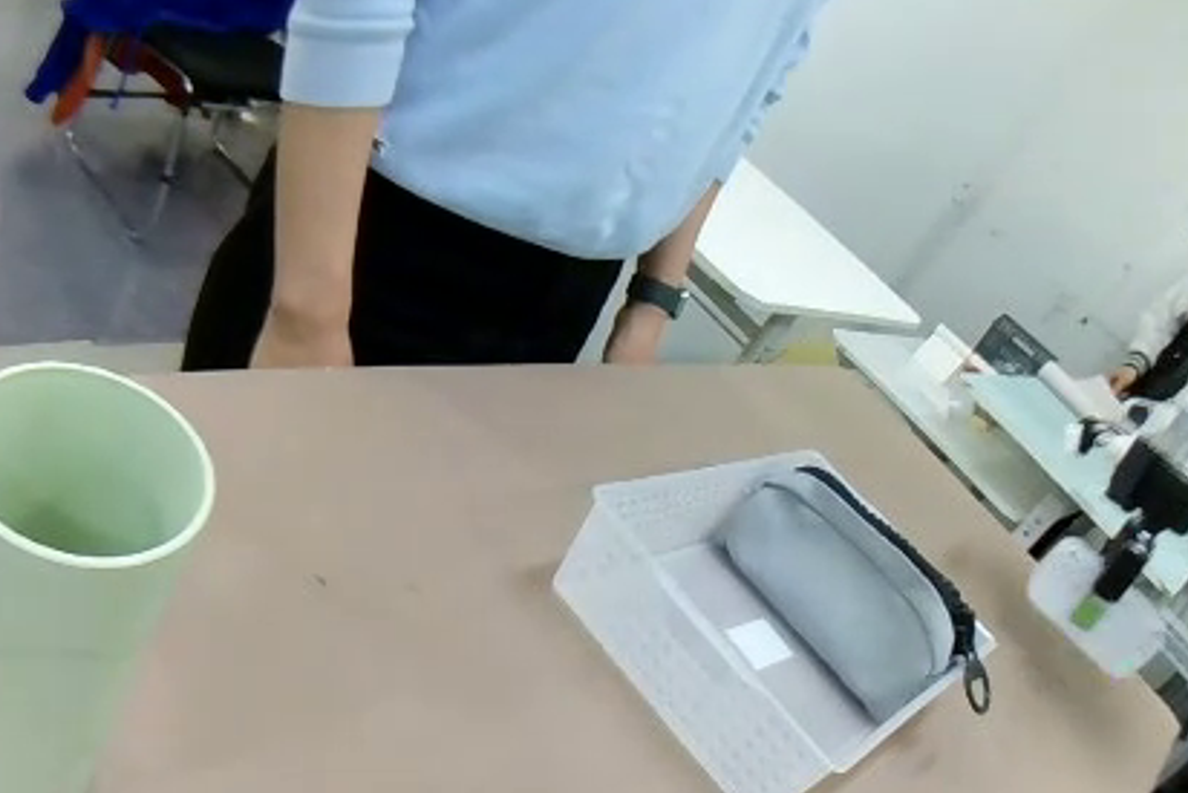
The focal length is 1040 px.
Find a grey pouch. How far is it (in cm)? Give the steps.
Pixel: (852, 586)
Opposite edges: (762, 487), (936, 679)
Size in pixels = √((936 − 762)² + (679 − 487)²) = 259 px
Actual size ≈ 18.5 cm
Depth = focal length × actual size / size in pixels = 1040 × 18.5 / 259 = 74.3 cm
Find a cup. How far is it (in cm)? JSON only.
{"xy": [76, 471], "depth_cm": 31.6}
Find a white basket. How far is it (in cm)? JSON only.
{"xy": [647, 578], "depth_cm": 58.0}
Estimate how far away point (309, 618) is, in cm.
49.9
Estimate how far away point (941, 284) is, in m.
3.25
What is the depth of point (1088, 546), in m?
0.96
